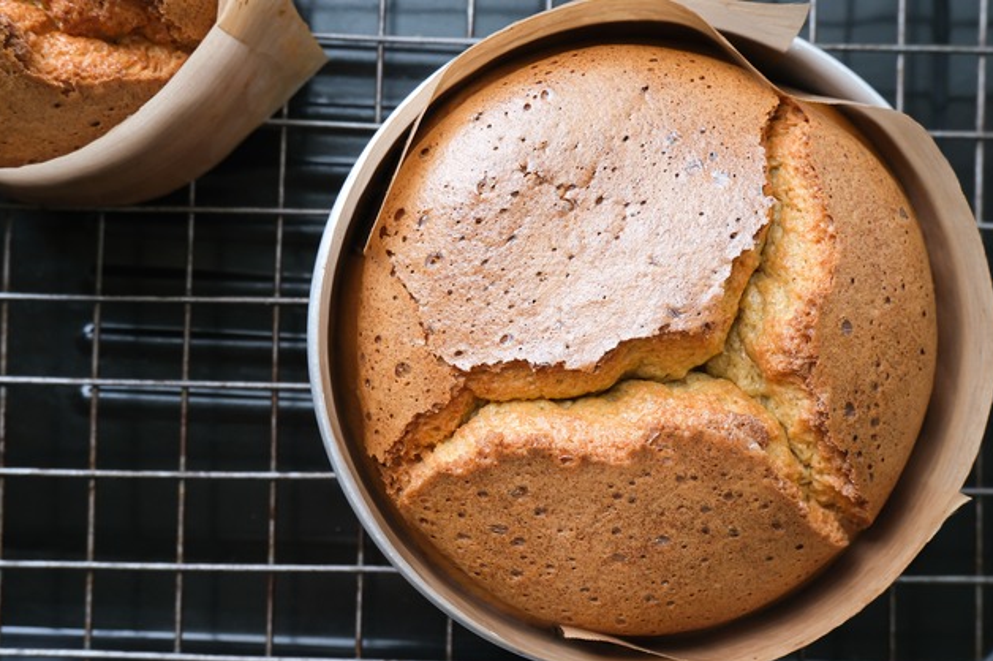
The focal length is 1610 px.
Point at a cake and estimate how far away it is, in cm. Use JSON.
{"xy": [639, 337], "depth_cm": 40.3}
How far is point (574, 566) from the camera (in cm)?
42.6
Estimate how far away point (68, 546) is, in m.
0.52
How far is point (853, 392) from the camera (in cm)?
41.8
